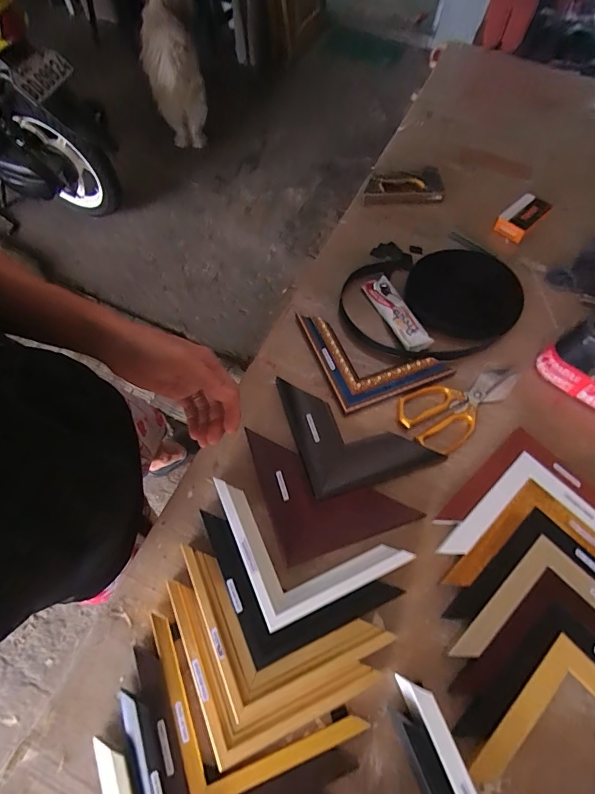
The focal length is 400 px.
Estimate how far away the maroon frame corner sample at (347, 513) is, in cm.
58.3
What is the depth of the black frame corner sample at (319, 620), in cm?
50.2
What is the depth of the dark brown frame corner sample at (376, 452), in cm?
61.6
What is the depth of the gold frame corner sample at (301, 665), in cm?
50.5
